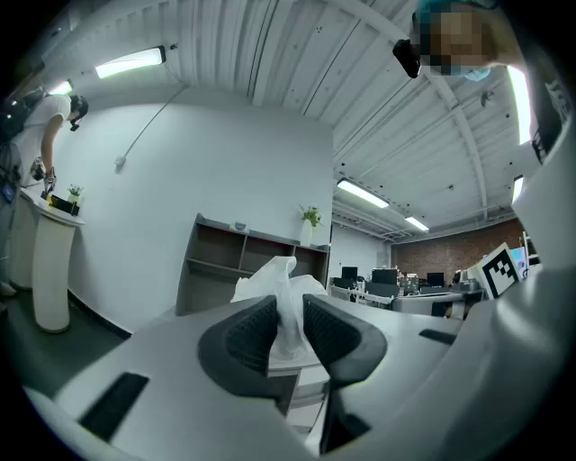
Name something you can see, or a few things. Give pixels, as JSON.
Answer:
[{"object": "pack", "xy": [282, 281]}]

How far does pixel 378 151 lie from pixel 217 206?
6.863 feet

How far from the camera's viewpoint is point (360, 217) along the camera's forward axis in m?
3.491

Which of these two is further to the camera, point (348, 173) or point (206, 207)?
point (348, 173)

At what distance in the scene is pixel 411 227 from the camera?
346.7 centimetres

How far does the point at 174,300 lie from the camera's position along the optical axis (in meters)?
0.652

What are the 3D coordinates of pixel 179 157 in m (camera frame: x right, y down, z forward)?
(-0.842, -0.573, 0.811)

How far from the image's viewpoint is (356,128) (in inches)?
52.39

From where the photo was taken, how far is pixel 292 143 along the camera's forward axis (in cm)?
118.1

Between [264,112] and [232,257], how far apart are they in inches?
58.21

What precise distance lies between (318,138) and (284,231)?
115.5cm

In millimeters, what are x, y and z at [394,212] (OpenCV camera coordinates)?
(2627, -464, 2839)

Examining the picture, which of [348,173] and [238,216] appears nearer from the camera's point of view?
[238,216]

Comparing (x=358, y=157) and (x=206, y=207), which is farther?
(x=358, y=157)

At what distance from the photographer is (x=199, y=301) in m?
0.707

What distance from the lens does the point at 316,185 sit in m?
1.170

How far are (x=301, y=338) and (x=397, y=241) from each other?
19.610 feet

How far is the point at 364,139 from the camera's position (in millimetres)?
1426
